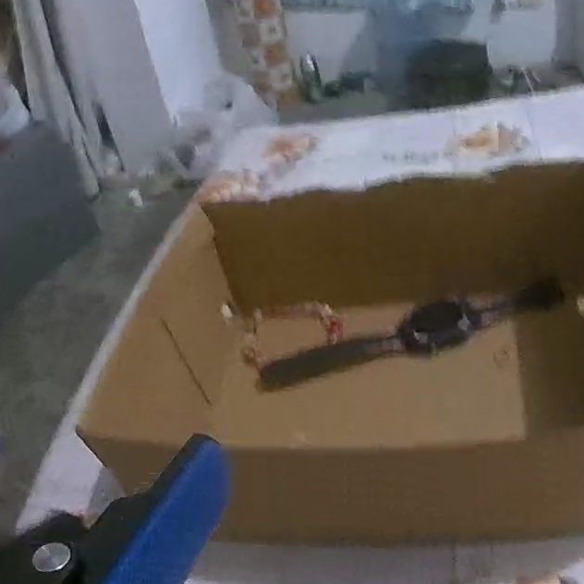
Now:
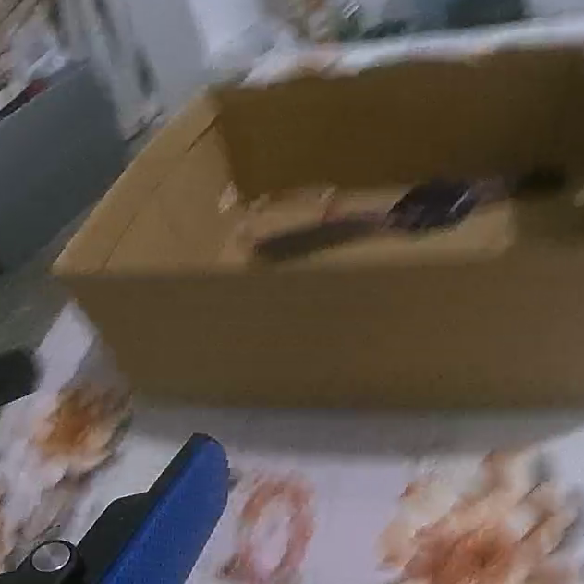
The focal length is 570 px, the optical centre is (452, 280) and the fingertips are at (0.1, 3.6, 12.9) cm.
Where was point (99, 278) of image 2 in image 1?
[119, 441]
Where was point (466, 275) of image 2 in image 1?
[496, 450]
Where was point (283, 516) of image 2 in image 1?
out of view
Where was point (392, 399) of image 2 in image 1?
[428, 538]
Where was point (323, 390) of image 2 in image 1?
[362, 534]
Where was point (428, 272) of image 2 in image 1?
[460, 451]
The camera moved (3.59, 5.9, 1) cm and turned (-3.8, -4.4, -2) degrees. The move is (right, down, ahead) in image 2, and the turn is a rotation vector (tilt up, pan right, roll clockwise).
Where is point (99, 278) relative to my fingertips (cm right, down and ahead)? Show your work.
Match in image 1: (119, 441)
Lens distortion: too large to triangulate
Depth by eye: about 24.0 cm
Right of the camera: about -17.3 cm
Down from the camera: about -0.1 cm
Offset = (right, down, depth) - fingertips = (-17.3, -0.1, 24.0) - (0.1, 3.6, 12.9) = (-17.4, -3.7, 11.1) cm
Between the fingers? no
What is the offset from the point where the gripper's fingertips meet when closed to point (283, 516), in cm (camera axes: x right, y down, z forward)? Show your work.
Match in image 1: out of view, so can't triangulate
Depth by eye: about 25.9 cm
Right of the camera: about -8.5 cm
Down from the camera: about 11.8 cm
Offset = (right, down, depth) - fingertips = (-8.5, 11.8, 25.9) - (0.1, 3.6, 12.9) = (-8.6, 8.2, 13.0) cm
Between the fingers? no
